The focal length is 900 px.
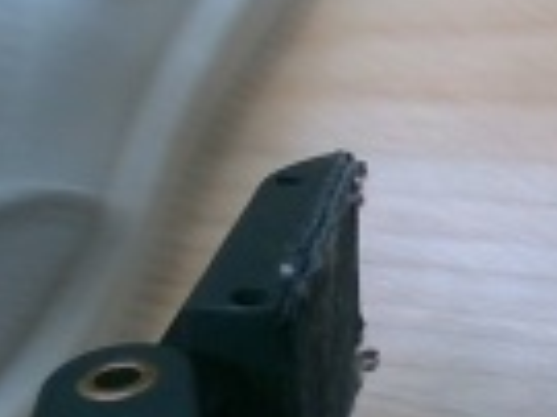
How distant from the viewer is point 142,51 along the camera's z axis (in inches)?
5.15

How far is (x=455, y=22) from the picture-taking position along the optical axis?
0.502ft

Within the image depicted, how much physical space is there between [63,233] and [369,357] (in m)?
0.044

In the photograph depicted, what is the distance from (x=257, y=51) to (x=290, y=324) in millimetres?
88

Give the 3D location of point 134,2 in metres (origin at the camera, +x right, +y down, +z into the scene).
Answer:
(-0.019, -0.028, 0.129)

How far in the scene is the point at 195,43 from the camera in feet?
0.461

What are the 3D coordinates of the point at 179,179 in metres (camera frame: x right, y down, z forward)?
(-0.014, -0.004, 0.144)

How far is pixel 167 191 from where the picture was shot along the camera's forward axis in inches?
5.53

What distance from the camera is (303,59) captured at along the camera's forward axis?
0.156 m

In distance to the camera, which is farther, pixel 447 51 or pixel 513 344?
pixel 447 51

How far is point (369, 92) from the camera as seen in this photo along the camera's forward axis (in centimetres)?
15.0

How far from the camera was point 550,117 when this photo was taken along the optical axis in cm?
14.0

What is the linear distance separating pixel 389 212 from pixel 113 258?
41 millimetres

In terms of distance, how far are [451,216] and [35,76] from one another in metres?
0.061

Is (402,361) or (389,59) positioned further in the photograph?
(389,59)

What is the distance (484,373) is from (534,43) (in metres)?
0.058

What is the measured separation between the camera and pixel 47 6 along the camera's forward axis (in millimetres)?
115

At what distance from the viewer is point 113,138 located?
0.419 feet

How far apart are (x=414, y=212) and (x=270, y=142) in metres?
0.027

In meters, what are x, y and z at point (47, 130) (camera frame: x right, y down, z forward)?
(-0.027, -0.010, 0.116)
